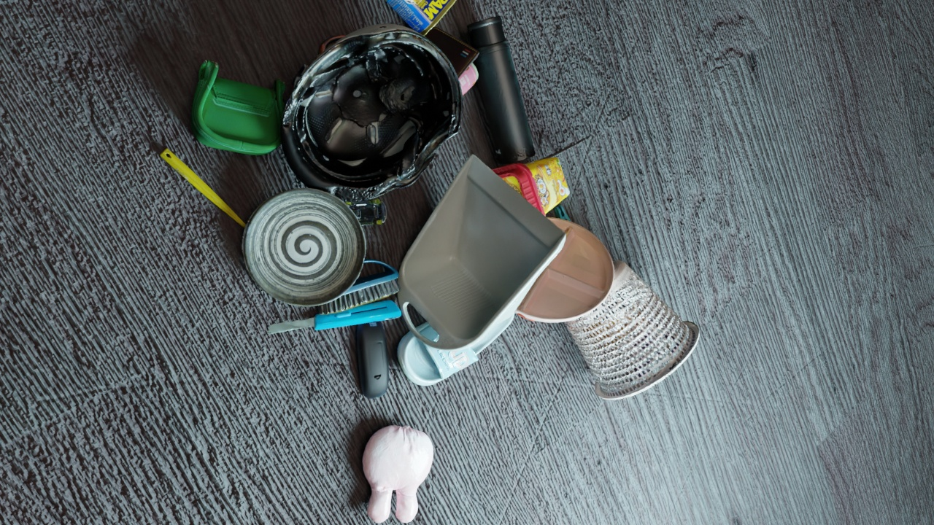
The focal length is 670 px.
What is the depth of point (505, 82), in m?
1.14
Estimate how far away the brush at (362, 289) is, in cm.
106.1
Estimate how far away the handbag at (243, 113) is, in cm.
95.9
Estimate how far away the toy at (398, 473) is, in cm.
110.7
